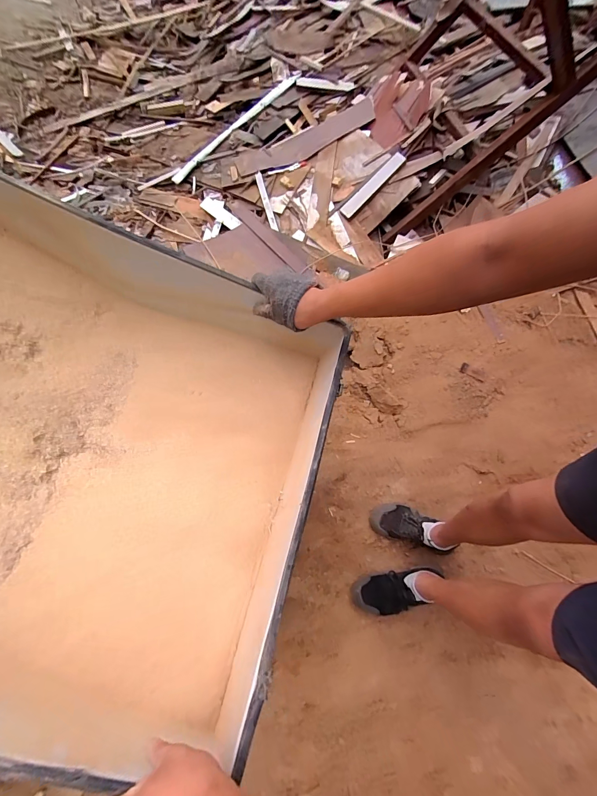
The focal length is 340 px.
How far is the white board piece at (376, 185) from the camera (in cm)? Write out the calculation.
Edge pixels: (343, 215), (403, 155)
Physical span ~ 36.2 cm
Apparent span = sqrt((403 - 343)**2 + (215 - 155)**2) = 85 px
Depth = focal length * physical span / apparent span = 340 * 36.2 / 85 = 144.8 cm
